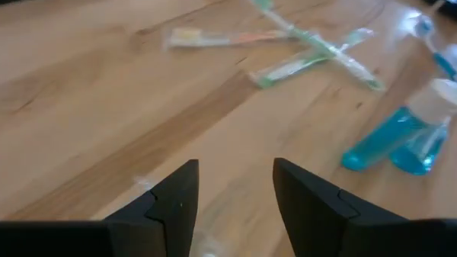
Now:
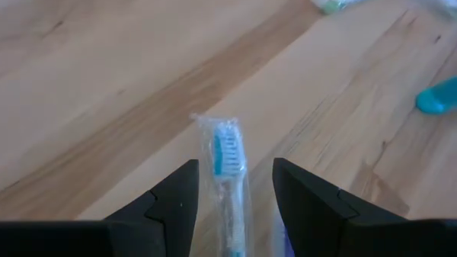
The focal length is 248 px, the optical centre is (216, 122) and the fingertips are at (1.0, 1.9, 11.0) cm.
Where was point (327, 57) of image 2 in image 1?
[261, 123]
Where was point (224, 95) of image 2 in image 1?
[167, 158]
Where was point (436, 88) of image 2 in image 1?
[358, 147]
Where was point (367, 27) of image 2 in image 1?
[297, 98]
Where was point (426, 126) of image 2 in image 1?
[352, 180]
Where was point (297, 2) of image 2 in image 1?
[237, 79]
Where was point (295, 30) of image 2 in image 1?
[234, 102]
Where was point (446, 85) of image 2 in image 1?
[367, 142]
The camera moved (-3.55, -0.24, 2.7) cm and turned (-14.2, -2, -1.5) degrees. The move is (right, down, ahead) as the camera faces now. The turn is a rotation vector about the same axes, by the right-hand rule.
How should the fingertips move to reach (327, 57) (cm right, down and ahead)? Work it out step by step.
Match in image 1: (261, 123)
Lens distortion: small
Corrected for the turn = (261, 123) rotated by (14.2, 2, 1.5) degrees = (272, 61)
Disparity in x = 272 - 327 = -55 px
Pixels from centre = 272 - 216 = 56 px
Depth = (focal length * move right - pixels from centre * move ahead) / disparity = (248 * (-3.55) - 56 * 2.7) / (-55) = (-880.4 - 151.2) / (-55) = -1031.6 / (-55) = 18.8 cm
Right of the camera = (x - centre x) * depth / focal length = (327 - 216) * 18.8 / 248 = 8.4 cm
Down from the camera = (y - centre y) * depth / focal length = (57 - 122) * 18.8 / 248 = -4.9 cm
Offset = (right, down, depth) - fingertips = (8.4, -4.9, 18.8) - (1.0, 1.9, 11.0) = (7.4, -6.8, 7.8) cm
Is that point where the fingertips would close? no
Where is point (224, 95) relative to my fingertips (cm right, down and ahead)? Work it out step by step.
Match in image 1: (167, 158)
Lens distortion: small
Corrected for the turn = (167, 158) rotated by (14.2, 2, 1.5) degrees = (176, 95)
Disparity in x = 176 - 224 = -48 px
Pixels from centre = 176 - 216 = -40 px
Depth = (focal length * move right - pixels from centre * move ahead) / disparity = (248 * (-3.55) - (-40) * 2.7) / (-48) = (-880.4 - (-108)) / (-48) = -772.4 / (-48) = 16.1 cm
Right of the camera = (x - centre x) * depth / focal length = (224 - 216) * 16.1 / 248 = 0.5 cm
Down from the camera = (y - centre y) * depth / focal length = (95 - 122) * 16.1 / 248 = -1.8 cm
Offset = (right, down, depth) - fingertips = (0.5, -1.8, 16.1) - (1.0, 1.9, 11.0) = (-0.5, -3.7, 5.1) cm
Is that point where the fingertips would close? no
